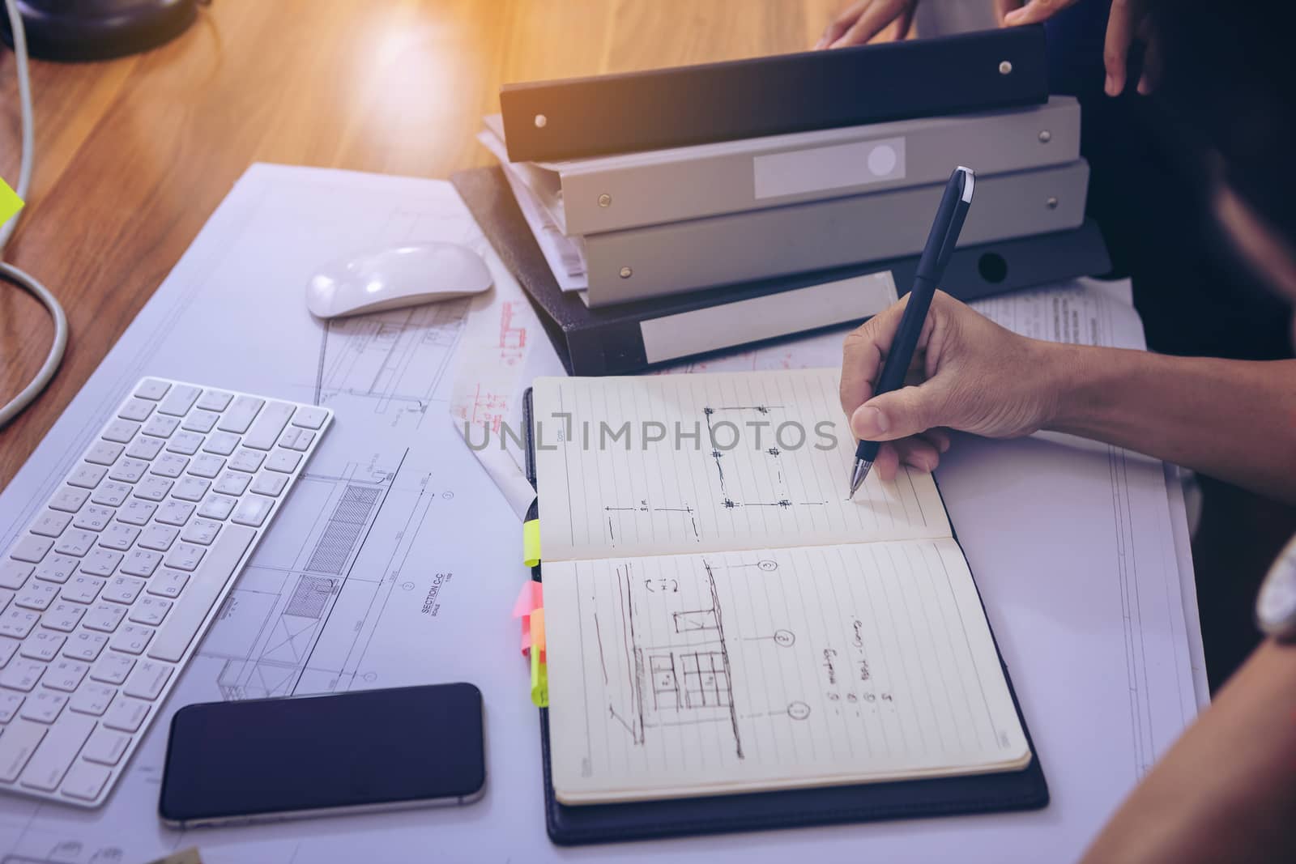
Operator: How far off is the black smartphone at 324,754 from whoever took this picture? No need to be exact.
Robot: I'd say 55 cm.
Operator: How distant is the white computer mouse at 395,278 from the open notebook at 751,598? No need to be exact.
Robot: It's about 29 cm.
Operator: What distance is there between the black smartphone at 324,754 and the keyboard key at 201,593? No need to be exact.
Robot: Best guess: 11 cm.
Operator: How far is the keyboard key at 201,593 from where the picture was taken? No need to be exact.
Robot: It's about 61 cm away.
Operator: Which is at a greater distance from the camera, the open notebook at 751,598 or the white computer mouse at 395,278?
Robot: The white computer mouse is further away.
